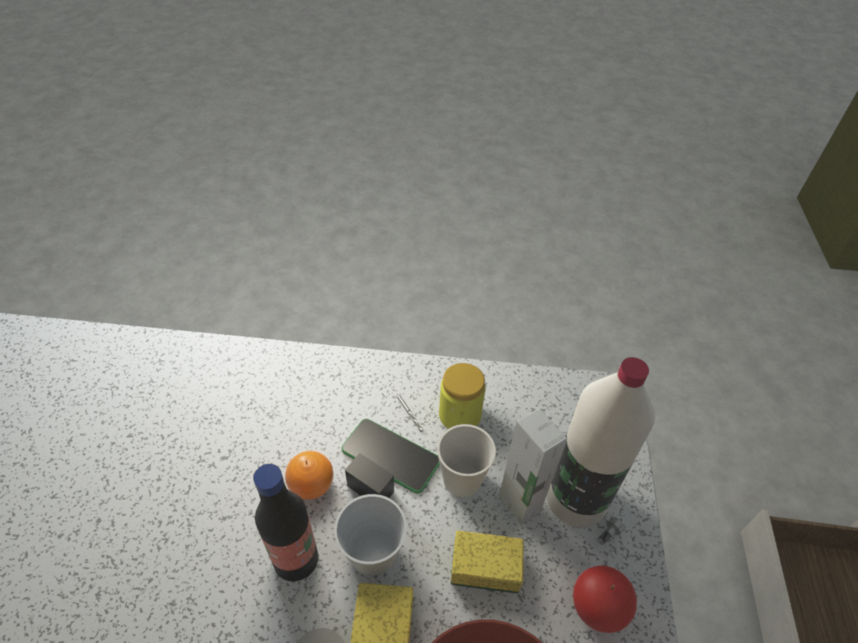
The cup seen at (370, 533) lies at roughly 86.2 centimetres from the camera.
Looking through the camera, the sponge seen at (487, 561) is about 80.4 centimetres away.
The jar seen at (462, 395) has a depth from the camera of 90.4 centimetres.
